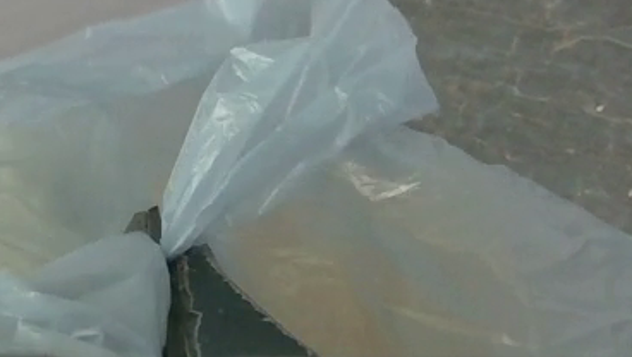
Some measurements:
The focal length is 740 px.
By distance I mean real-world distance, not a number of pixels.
[request] How much distance lies between point column 461, row 35 and point column 631, row 220, point to point?
[reply] Around 22.8 centimetres
[request] How much distance lies between point column 490, row 35 and point column 62, row 347, point to point?
[reply] Around 66.4 centimetres
[request] How much distance lies between point column 198, row 277 and point column 57, row 36, point to point?
[reply] Around 64.6 centimetres
